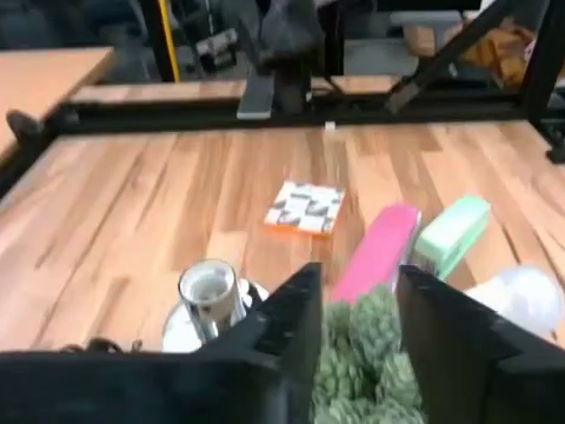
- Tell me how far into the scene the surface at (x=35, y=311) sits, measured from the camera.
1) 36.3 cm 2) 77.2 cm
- 1
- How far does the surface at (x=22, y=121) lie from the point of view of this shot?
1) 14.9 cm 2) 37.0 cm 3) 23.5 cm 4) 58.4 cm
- 4
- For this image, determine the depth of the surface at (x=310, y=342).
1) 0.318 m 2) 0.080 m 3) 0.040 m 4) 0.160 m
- 2
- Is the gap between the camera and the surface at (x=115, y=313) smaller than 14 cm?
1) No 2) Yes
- 1
